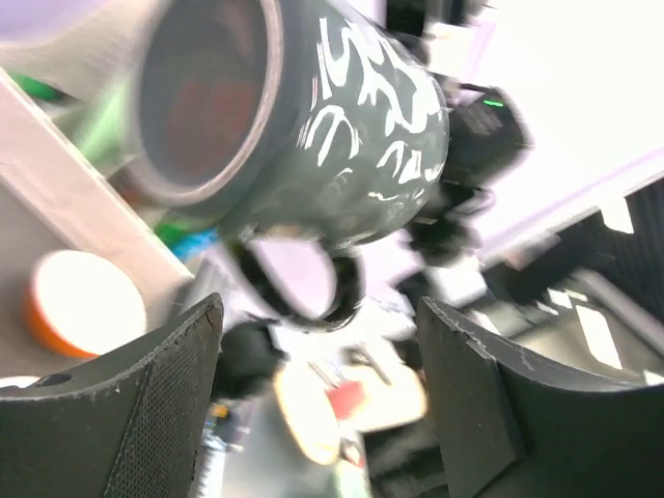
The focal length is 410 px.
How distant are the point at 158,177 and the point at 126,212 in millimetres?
412

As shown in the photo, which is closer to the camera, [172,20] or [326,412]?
[172,20]

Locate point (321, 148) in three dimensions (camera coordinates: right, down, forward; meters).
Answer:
(-0.003, -0.027, 0.108)

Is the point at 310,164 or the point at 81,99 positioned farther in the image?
the point at 81,99

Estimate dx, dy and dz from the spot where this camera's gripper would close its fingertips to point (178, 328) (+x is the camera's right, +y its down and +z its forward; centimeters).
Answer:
(-3.7, 0.2, -4.4)

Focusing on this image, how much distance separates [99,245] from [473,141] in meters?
0.449

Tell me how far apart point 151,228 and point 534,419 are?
0.543 meters

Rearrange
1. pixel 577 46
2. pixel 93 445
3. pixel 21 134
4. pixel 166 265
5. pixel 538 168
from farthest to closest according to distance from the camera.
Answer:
pixel 538 168 → pixel 577 46 → pixel 166 265 → pixel 21 134 → pixel 93 445

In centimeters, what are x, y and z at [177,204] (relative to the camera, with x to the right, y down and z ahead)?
(-4.5, -1.4, 11.9)

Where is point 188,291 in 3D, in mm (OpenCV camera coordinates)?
(-240, 66, 674)

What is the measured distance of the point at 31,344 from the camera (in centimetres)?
38.3

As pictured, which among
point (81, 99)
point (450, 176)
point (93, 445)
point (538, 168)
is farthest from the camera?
point (538, 168)

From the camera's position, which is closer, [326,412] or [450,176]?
[450,176]

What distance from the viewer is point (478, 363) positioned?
9.0cm

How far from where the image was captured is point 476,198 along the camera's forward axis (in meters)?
0.337

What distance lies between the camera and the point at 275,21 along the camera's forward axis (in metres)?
0.098

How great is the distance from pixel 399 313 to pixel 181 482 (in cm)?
47.3

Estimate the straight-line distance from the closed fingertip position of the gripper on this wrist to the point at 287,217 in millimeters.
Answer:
40

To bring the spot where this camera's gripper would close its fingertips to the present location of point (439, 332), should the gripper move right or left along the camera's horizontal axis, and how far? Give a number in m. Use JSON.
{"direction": "right", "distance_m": 0.034}

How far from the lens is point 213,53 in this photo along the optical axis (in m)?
0.111

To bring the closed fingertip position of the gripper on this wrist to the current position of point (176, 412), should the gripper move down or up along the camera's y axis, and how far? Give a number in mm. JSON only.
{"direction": "down", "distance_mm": 22}

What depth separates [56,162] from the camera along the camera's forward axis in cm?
44.8

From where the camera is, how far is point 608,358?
446.4 centimetres

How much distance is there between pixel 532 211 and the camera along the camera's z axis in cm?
87.3

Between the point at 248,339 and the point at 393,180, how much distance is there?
1.332ft

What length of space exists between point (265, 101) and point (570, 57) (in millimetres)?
839

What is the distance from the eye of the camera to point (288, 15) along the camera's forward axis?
0.318ft
